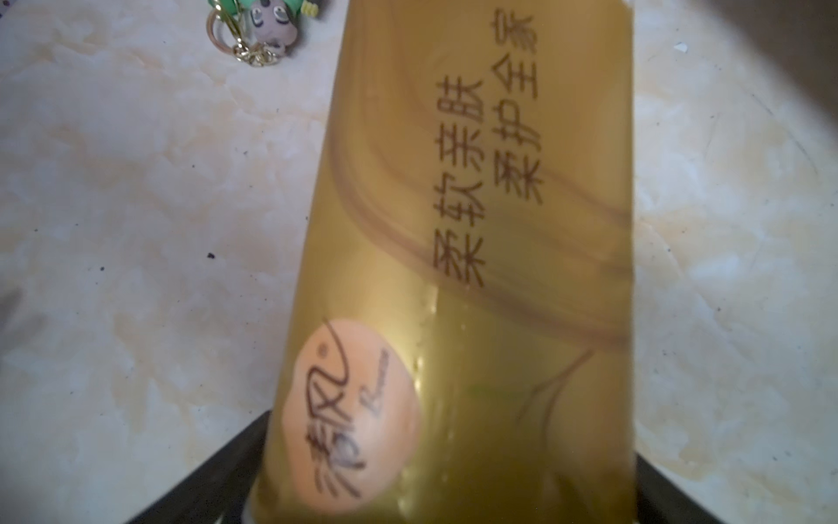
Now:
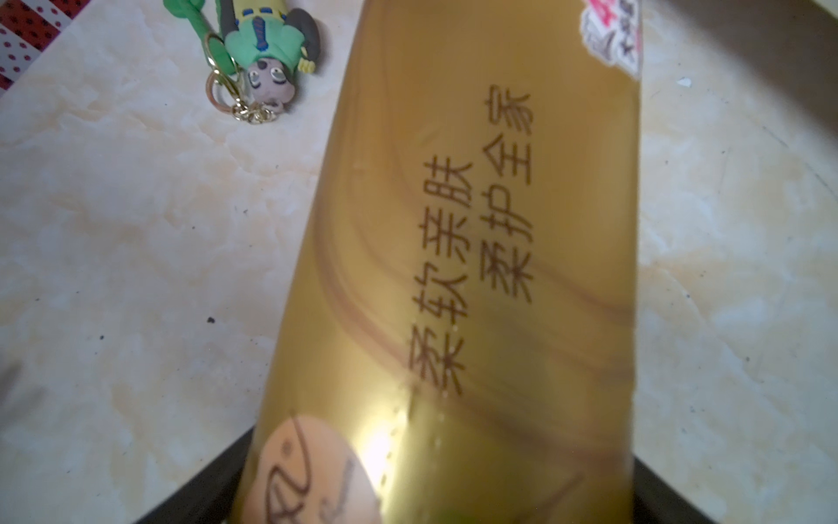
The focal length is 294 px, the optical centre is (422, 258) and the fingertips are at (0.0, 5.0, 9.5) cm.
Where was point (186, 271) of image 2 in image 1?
[186, 209]
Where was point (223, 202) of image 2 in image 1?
[223, 143]
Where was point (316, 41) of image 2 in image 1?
out of view
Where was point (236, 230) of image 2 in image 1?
[236, 170]
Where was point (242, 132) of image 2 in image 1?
[242, 75]
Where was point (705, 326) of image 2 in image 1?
[682, 278]
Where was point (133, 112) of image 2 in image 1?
[130, 49]
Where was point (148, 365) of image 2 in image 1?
[149, 296]
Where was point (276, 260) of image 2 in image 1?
[276, 201]
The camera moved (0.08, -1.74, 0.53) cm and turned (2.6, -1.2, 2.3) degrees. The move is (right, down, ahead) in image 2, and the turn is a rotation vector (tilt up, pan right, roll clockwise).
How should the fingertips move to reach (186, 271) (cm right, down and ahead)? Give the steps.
In image 1: (186, 209)
Lens distortion: small, but non-square pixels can throw off triangulation
Depth ≈ 14.0 cm
Right of the camera = (x - centre x) · depth / focal length = (186 - 422) · 14.0 / 294 = -11.2 cm
Down from the camera = (y - centre y) · depth / focal length = (271 - 258) · 14.0 / 294 = 0.6 cm
From the fingertips = (right, down, depth) - fingertips = (-11.2, 0.6, 14.0) - (0.0, 5.0, 9.5) = (-11.2, -4.4, 4.5) cm
Is that point where the fingertips would close? no
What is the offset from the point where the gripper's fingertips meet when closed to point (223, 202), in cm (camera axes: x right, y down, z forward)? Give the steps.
In image 1: (223, 143)
Lens distortion: small, but non-square pixels can throw off triangulation
Depth ≈ 14.7 cm
Right of the camera ≈ -10.0 cm
Down from the camera ≈ -2.6 cm
From the fingertips = (right, down, depth) - fingertips = (-10.0, -2.6, 14.7) - (0.0, 5.0, 9.5) = (-10.0, -7.6, 5.2) cm
Is that point where the fingertips would close? no
